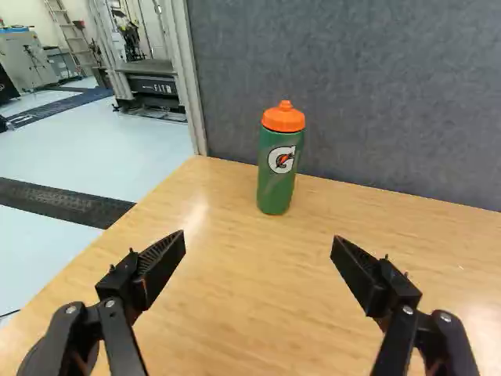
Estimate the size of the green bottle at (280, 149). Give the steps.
Actual size ≈ 21.6 cm
Edges: (275, 214), (284, 101)
Size in pixels = √((284 - 275)² + (214 - 101)²) = 113 px
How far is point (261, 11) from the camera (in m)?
0.362
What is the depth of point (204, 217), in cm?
39.9
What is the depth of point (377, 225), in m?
0.394
